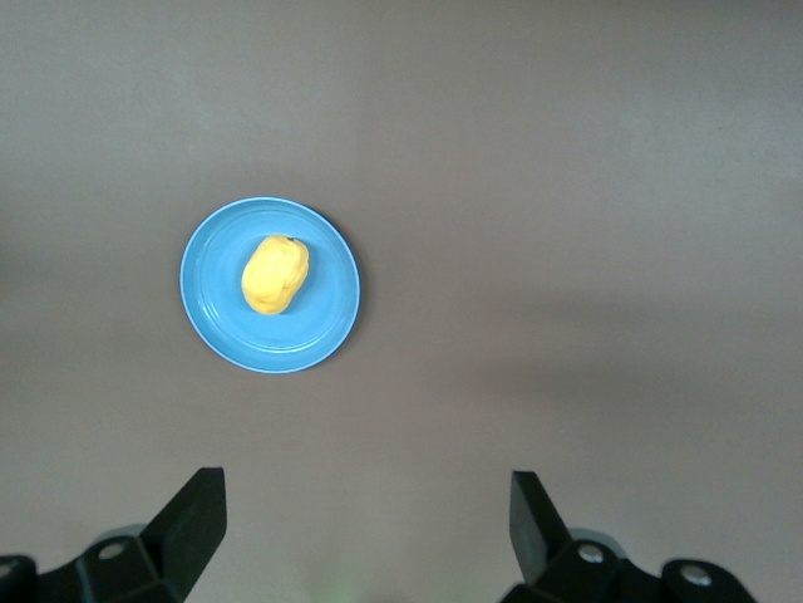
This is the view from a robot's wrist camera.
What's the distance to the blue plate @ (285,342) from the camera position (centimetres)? 56.9 centimetres
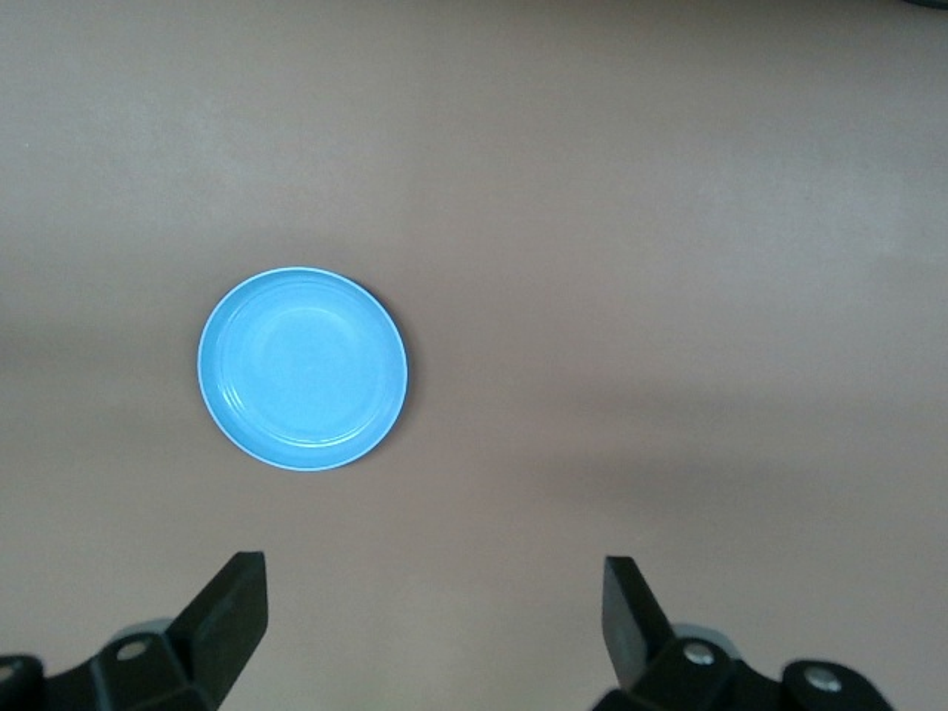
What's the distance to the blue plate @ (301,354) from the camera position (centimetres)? 56.3 centimetres
